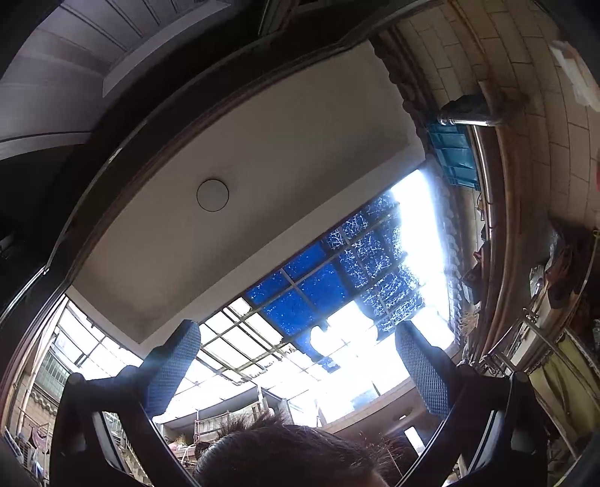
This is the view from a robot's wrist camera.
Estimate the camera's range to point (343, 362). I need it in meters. Looks like 3.62 metres.
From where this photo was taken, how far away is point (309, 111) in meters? Estimated at 1.33 metres.
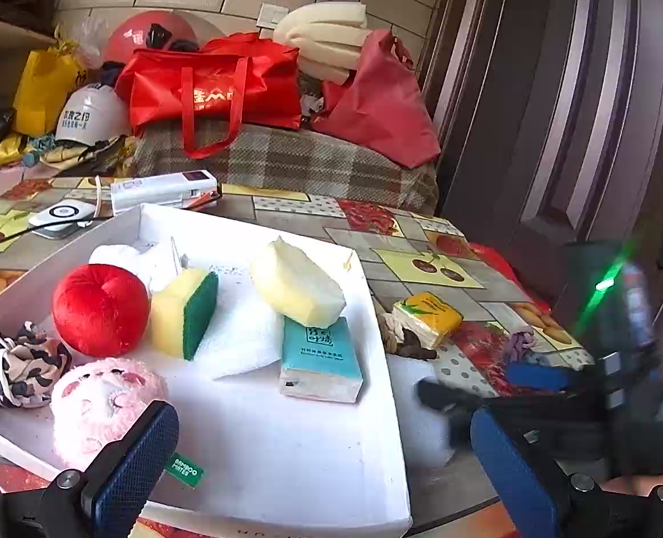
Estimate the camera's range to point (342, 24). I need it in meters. Looks like 0.71 metres.
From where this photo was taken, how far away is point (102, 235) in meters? Estimated at 0.27 metres.
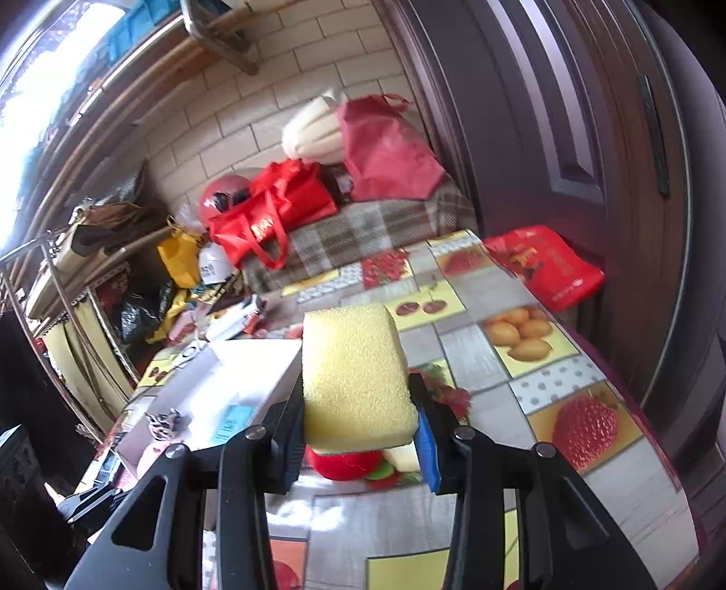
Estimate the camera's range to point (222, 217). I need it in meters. Looks like 0.78 metres.
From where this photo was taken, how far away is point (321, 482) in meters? Estimated at 0.23 metres.
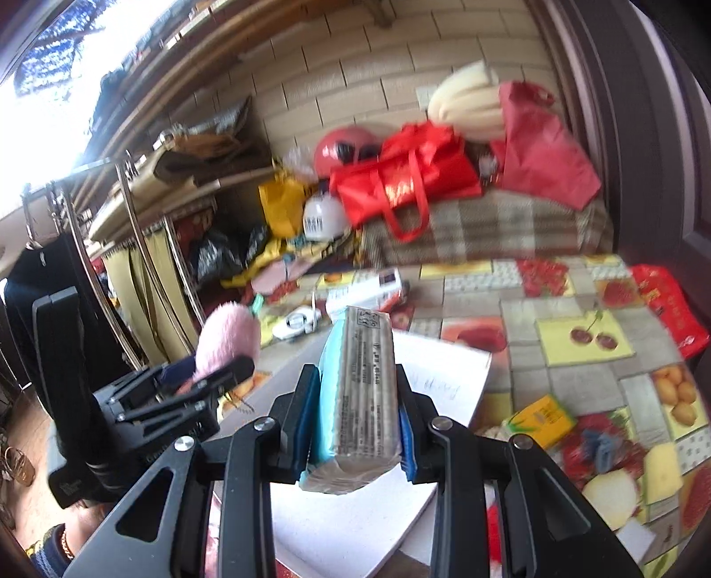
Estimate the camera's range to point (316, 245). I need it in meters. Looks like 0.91 metres.
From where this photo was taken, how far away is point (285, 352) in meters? Estimated at 0.46 metres.
